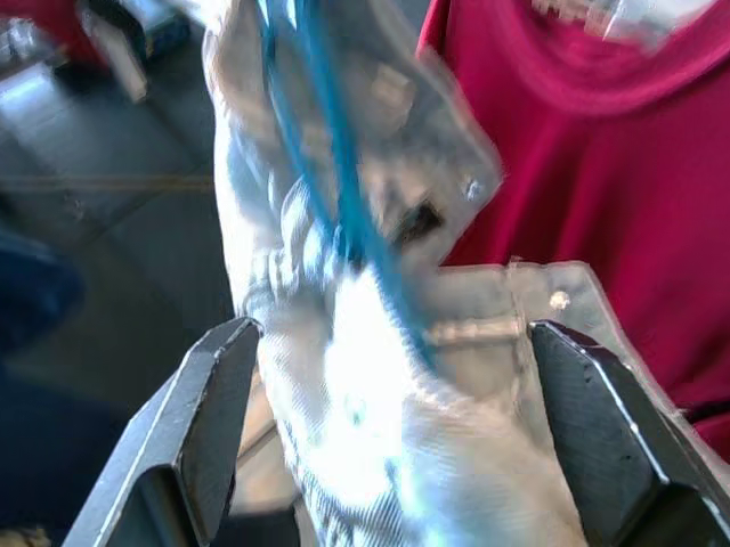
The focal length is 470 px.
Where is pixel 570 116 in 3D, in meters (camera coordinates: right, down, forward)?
(0.122, -0.093, 0.278)

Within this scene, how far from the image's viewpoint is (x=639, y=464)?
0.227 feet

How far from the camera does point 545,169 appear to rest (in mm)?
312

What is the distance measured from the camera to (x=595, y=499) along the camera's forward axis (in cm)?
7.9

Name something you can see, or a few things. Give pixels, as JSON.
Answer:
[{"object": "blue hanger", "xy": [349, 185]}]

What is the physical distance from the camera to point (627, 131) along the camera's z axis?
256 millimetres

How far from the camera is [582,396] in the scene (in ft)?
0.282

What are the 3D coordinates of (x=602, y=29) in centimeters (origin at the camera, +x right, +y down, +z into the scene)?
(12.7, -13.1, 24.9)

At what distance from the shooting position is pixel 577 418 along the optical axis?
0.087 m

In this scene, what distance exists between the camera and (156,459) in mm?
65

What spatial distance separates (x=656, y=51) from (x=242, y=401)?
255mm

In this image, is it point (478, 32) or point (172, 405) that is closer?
point (172, 405)

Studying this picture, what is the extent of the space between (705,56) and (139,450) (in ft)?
0.880

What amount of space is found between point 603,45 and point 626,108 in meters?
0.037

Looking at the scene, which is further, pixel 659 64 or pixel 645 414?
pixel 659 64

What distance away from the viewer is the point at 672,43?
0.729 ft

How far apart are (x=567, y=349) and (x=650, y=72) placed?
21.1 cm

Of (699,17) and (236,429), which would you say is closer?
(236,429)
